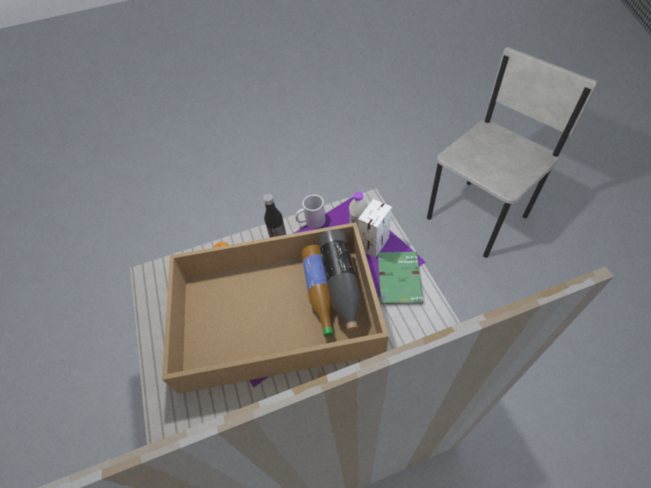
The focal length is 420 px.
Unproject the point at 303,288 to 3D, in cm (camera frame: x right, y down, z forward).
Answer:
(-7.2, 14.3, 134.5)

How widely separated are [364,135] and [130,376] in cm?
203.8

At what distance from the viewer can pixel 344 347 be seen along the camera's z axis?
3.658 feet

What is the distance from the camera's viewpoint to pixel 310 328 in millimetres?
1259

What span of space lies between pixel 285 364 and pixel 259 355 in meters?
0.12

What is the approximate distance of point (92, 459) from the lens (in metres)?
1.76

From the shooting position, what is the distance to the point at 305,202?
1.46 meters

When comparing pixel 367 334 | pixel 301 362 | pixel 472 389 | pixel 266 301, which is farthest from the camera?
pixel 266 301

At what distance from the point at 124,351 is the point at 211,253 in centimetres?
107.4

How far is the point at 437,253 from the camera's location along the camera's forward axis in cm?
226.3

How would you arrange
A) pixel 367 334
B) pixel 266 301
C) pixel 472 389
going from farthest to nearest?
pixel 266 301 → pixel 367 334 → pixel 472 389

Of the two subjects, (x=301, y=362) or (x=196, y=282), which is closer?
(x=301, y=362)

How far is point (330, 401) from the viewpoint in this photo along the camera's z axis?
624mm

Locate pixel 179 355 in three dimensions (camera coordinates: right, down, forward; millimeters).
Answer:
(-421, 322, 1200)

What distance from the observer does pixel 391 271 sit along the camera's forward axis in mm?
1351

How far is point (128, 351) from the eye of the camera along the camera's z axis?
2.04 meters

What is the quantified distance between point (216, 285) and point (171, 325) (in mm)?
232

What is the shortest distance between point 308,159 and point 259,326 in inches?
67.50

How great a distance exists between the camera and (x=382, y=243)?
1397 mm

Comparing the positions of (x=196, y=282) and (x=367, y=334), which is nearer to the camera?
(x=367, y=334)

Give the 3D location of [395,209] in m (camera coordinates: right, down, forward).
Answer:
(0.417, -0.205, 2.468)

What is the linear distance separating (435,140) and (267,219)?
1847 millimetres
